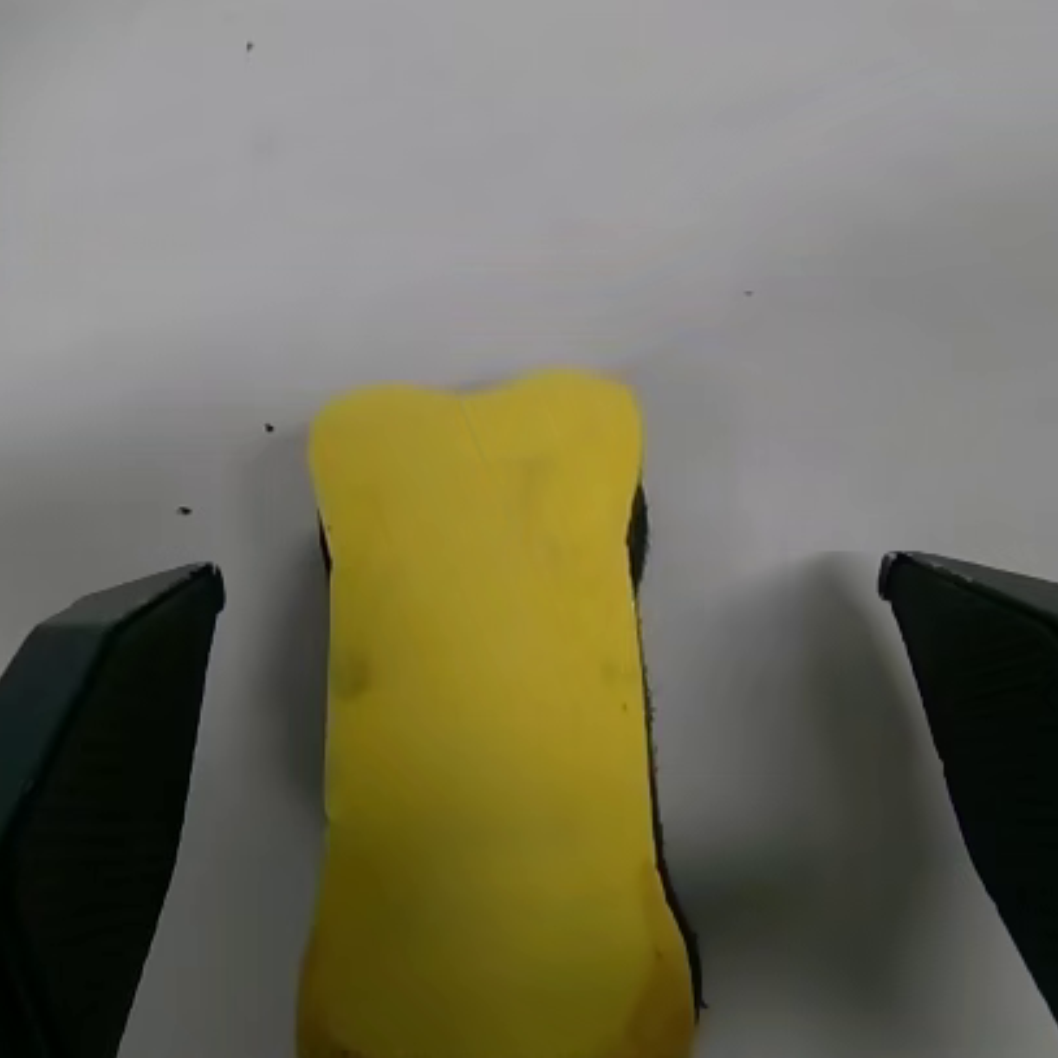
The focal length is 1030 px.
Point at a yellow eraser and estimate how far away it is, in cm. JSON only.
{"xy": [497, 939], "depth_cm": 8.1}
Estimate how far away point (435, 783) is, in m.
0.087
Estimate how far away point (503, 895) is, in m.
0.082
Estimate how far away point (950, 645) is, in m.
0.089
